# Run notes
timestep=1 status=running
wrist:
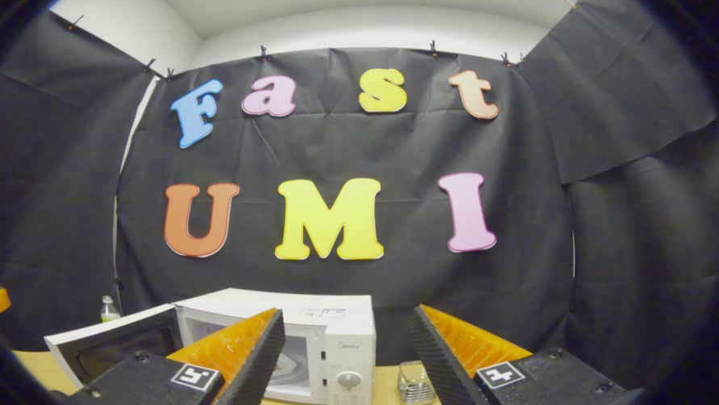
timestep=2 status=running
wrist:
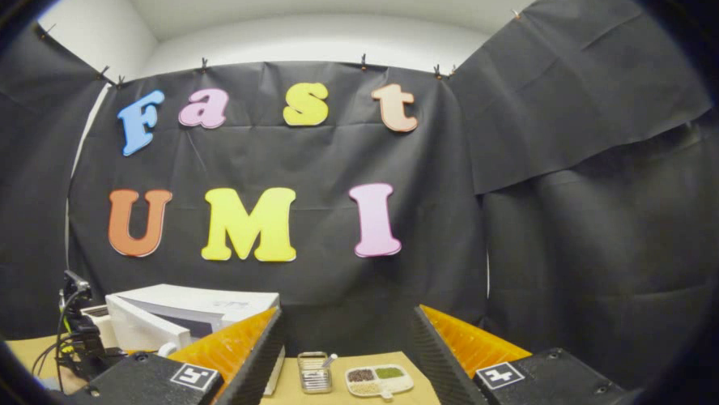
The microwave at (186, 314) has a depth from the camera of 429 mm.
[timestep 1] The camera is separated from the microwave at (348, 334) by 360 mm.
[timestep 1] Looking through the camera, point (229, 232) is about 809 mm away.
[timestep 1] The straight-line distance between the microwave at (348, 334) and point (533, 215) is 824 mm.
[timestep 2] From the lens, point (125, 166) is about 794 mm away.
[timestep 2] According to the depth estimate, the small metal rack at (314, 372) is 494 mm from the camera.
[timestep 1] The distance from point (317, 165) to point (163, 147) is 703 mm.
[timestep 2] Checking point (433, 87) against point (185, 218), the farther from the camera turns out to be point (433, 87).
